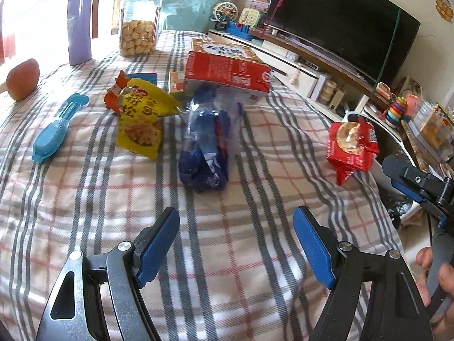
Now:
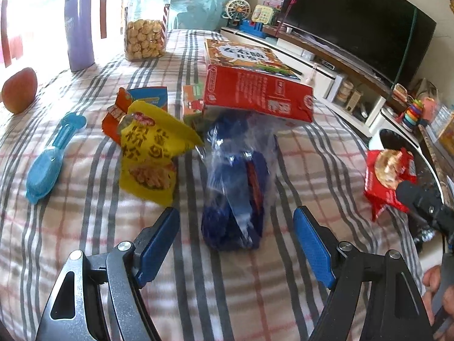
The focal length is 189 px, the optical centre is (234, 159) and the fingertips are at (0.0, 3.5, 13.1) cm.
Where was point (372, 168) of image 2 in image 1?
[334, 138]
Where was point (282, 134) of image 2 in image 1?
[252, 111]
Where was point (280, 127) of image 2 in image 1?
[244, 99]
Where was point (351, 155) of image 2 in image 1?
[316, 131]
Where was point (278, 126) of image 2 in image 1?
[242, 98]
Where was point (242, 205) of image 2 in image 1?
[210, 148]
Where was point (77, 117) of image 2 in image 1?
[81, 97]
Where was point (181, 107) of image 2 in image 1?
[168, 89]
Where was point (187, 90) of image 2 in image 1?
[173, 75]
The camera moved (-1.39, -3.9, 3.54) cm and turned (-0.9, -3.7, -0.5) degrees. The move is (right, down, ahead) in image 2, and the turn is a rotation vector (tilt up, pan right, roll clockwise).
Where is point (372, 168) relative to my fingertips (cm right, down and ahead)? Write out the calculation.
Same point in image 1: (334, 138)
Lens distortion: too large to triangulate
Estimated depth ≈ 16.7 cm
Right of the camera ≈ 15.2 cm
Down from the camera ≈ 1.0 cm
From the fingertips = (right, down, depth) − fingertips = (15.2, 1.0, 16.7) − (0.0, 3.5, 13.1) = (15.2, -2.5, 3.6) cm
Between the fingers? no
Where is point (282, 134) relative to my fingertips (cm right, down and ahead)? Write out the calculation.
Same point in image 1: (252, 111)
Lens distortion: small
Without the rotation = (252, 111) rotated by (0.9, 3.7, 0.5) degrees = (265, 108)
Shift in y = 108 − 134 = -26 px
Pixels from centre = 108 − 159 = -51 px
Depth = (focal length × move down − pixels from centre × move ahead) / shift = (189 × (-3.9) − (-51) × 3.54) / (-26) = (-737.1 − (-180.54)) / (-26) = -556.56 / (-26) = 21.4 cm
Right of the camera ≈ 5.6 cm
Down from the camera ≈ -3.0 cm
From the fingertips = (right, down, depth) − fingertips = (5.6, -3.0, 21.4) − (0.0, 3.5, 13.1) = (5.6, -6.5, 8.3) cm
Between the fingers? no
